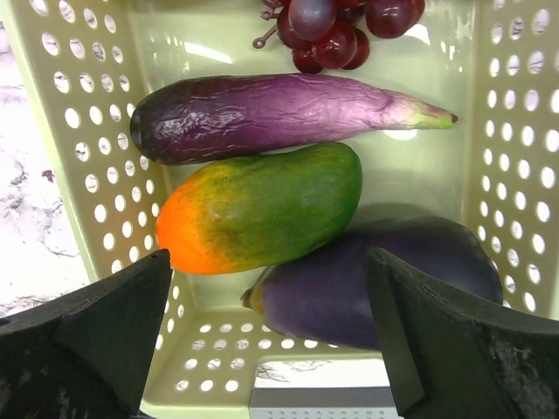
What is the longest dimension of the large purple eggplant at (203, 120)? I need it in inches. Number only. 5.6
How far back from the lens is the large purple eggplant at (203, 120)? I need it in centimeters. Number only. 17.0
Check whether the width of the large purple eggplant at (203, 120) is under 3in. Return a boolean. true
